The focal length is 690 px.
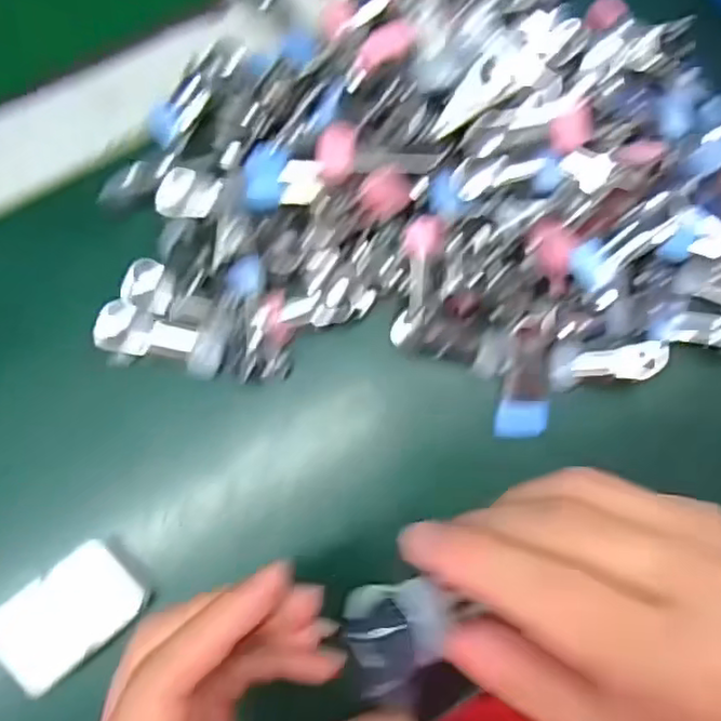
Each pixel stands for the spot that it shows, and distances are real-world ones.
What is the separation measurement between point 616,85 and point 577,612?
23.5 centimetres

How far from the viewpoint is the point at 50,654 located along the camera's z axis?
0.989ft

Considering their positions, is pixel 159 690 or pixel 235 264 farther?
pixel 235 264

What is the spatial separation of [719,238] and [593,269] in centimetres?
6.4

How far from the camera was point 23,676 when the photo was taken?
29.6 centimetres

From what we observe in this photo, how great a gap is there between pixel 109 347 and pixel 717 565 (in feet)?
0.84

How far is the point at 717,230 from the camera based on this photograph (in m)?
0.31

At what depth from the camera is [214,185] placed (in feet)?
1.07

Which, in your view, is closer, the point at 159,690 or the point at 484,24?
the point at 159,690

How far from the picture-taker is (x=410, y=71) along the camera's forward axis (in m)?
0.30

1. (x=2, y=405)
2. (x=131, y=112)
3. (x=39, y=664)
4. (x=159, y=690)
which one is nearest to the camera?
(x=159, y=690)

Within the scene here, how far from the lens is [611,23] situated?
1.069ft

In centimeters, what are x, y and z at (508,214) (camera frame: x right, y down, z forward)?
(7.1, -6.7, 31.3)

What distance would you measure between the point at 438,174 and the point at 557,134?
0.06m

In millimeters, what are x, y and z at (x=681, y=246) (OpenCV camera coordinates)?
(155, -54, 309)

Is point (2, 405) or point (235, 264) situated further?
point (2, 405)

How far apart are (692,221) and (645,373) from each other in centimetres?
7.5

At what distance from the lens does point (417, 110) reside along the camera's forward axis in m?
0.30

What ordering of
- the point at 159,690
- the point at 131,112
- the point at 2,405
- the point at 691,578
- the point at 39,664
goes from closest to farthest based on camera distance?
the point at 691,578 < the point at 159,690 < the point at 39,664 < the point at 131,112 < the point at 2,405

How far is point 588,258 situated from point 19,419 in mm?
412

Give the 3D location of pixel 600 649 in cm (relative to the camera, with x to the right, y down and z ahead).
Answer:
(6.2, 7.3, 16.7)

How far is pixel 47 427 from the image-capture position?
0.55 m

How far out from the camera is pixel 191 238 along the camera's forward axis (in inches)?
12.95
